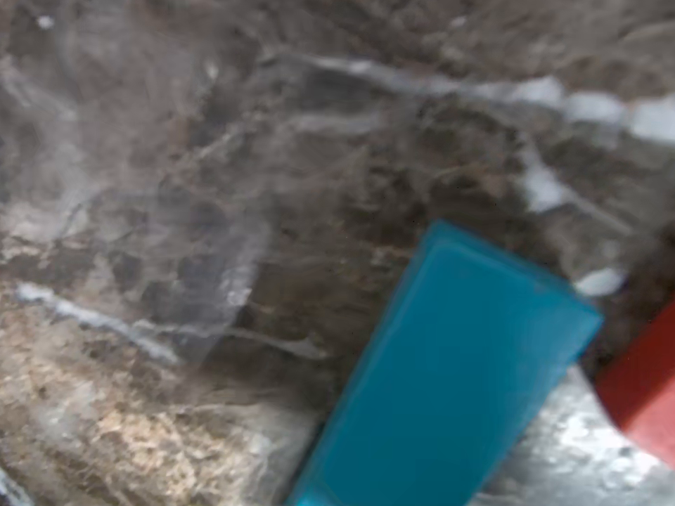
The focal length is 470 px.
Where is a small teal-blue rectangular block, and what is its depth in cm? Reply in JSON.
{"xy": [484, 332], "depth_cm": 8.2}
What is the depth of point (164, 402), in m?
0.12
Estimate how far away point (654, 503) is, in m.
0.10
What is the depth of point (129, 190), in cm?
10.9
